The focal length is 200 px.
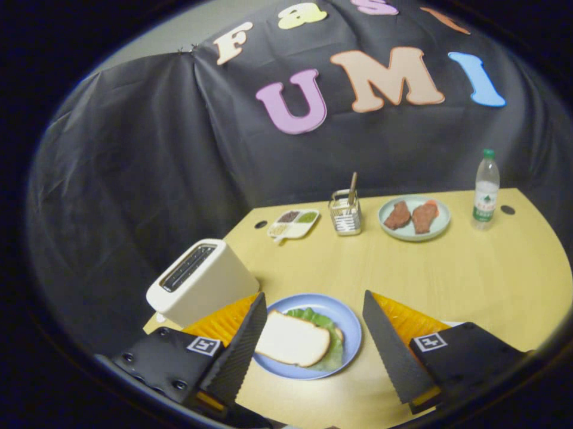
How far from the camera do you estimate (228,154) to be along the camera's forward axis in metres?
0.965

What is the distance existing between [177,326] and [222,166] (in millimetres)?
882

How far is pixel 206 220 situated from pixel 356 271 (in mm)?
773

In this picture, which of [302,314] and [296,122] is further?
[296,122]

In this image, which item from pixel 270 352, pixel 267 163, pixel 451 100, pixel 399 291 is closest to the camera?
pixel 270 352

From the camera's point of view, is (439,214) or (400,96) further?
(400,96)

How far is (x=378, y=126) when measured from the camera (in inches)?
23.35

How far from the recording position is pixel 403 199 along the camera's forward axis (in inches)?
21.11

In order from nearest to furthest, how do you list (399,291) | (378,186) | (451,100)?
1. (399,291)
2. (451,100)
3. (378,186)

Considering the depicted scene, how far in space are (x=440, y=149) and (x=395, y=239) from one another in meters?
0.456

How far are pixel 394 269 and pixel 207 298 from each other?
0.393 metres

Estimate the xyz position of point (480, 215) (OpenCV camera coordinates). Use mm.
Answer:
(451, -3, 291)

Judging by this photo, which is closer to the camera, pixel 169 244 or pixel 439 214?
pixel 439 214

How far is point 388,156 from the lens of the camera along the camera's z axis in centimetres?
64.0

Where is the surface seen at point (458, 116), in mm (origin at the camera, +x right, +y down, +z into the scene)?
(573, -418, 394)

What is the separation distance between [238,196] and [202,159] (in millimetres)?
314

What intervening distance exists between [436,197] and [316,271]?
0.478 meters

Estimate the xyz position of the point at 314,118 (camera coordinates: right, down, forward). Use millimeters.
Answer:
(97, -444, 690)

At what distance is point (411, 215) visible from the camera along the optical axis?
480mm

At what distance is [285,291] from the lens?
0.427m

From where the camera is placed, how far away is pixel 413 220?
1.447ft

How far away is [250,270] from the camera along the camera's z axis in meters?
0.544

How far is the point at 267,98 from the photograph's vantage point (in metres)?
0.717
